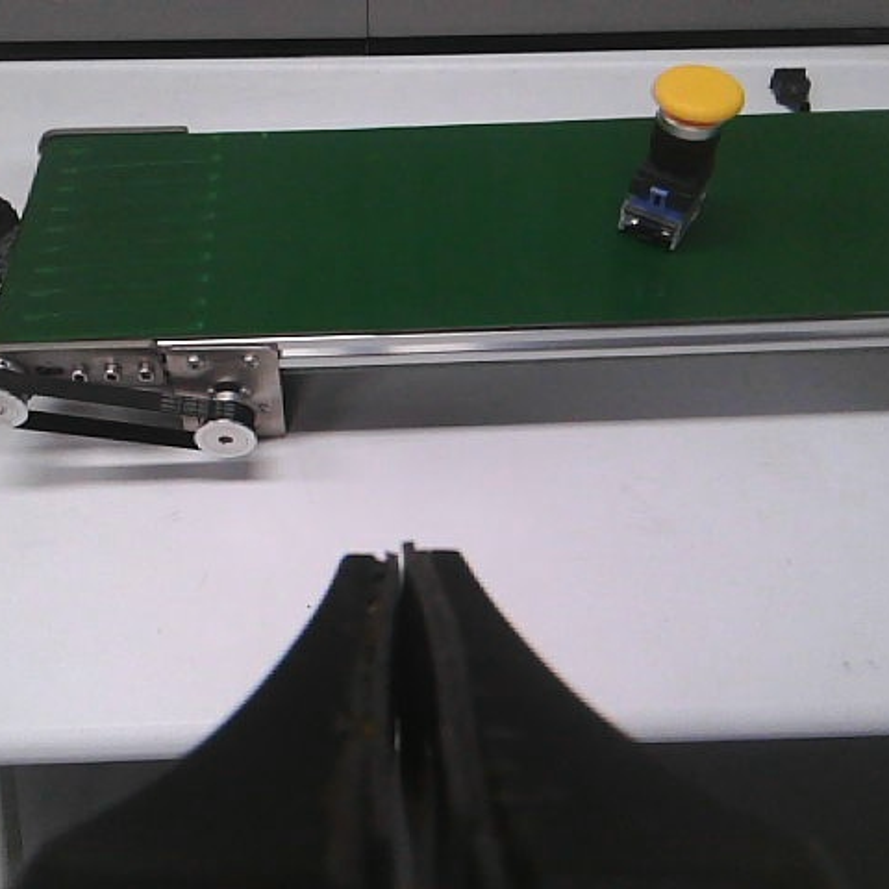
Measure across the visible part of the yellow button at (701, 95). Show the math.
Real size ~ 3.7 cm
Opposite edges: (654, 95), (743, 95)
Size in the image = 743 - 654 = 89 px
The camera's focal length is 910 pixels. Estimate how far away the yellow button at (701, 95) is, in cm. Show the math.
Distance from the camera = focal length * real size / size in the image = 910 * 3.7 / 89 = 37.8 cm
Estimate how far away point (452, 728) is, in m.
0.08
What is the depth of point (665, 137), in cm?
40.4
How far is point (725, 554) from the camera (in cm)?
41.3
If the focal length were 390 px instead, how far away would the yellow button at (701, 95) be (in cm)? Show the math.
Distance from the camera = focal length * real size / size in the image = 390 * 3.7 / 89 = 16.2 cm
